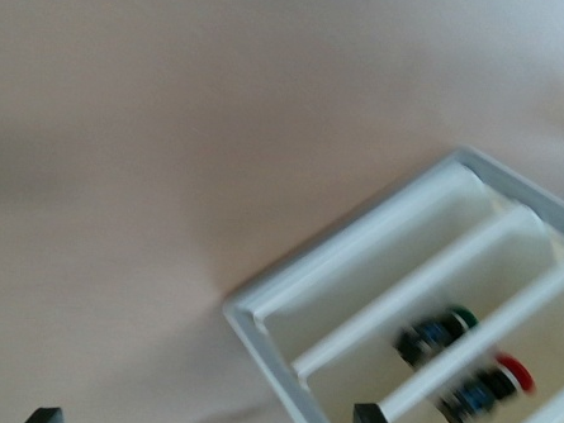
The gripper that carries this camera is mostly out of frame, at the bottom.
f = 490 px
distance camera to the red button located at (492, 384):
42.5 centimeters
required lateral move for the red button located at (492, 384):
Right
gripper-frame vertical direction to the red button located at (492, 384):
Down
